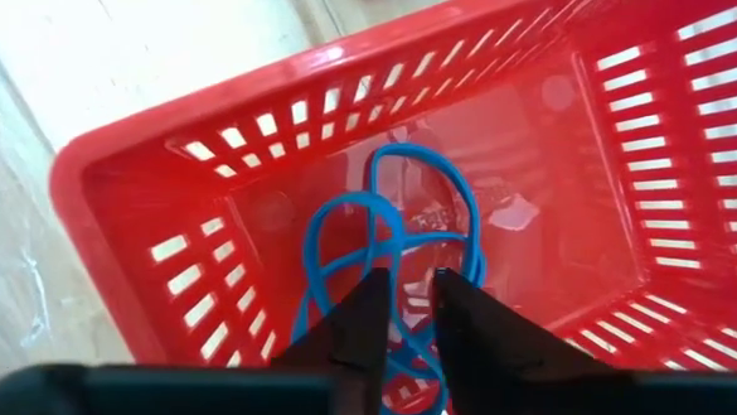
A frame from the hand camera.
Q1. From the camera, how far is the spot at (232, 111)?
A1. 6.8 cm

Q2. I need to know: is the red basket at (674, 149) over 5 cm from the camera?
A2. yes

Q3. nearer the camera? the spot at (359, 344) or the spot at (714, 58)
A3. the spot at (359, 344)

Q4. How far does the spot at (421, 293) lie from the point of view of this shot?
A4. 13.3 cm

Q5. What depth does the camera see the spot at (643, 61) at?
A5. 12.1 cm

